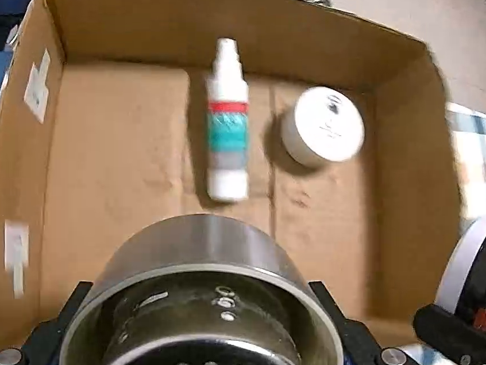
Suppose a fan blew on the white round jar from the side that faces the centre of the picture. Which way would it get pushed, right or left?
right
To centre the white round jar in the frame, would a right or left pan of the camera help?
right
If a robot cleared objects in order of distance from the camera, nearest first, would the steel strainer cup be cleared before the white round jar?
yes
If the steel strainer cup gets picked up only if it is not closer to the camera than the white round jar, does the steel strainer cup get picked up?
no
